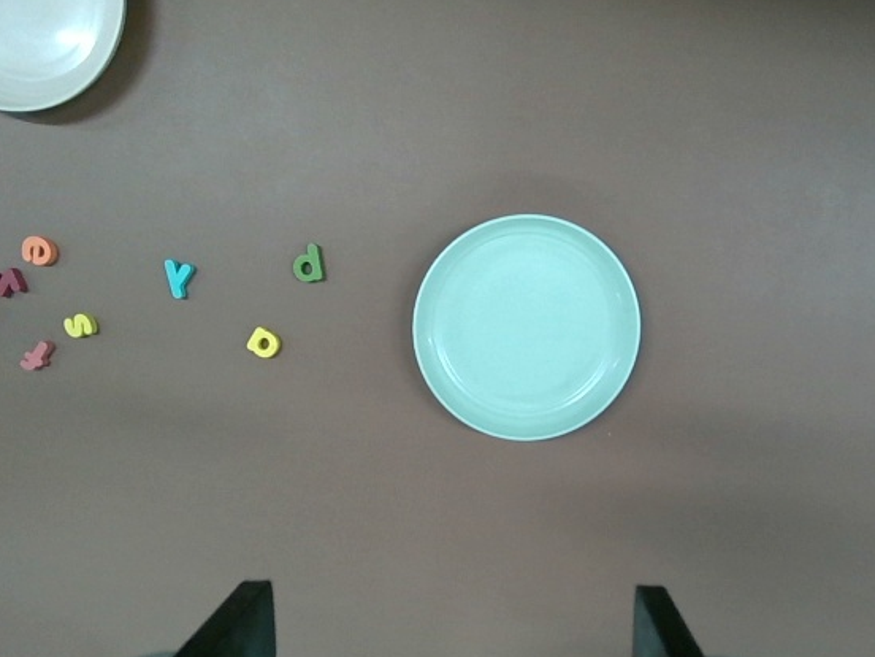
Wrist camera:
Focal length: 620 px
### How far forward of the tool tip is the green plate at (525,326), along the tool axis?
~402 millimeters.

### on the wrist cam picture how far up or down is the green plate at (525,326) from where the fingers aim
58 millimeters up.

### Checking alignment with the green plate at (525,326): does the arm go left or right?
Right.

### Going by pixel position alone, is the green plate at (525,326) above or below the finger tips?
Above.

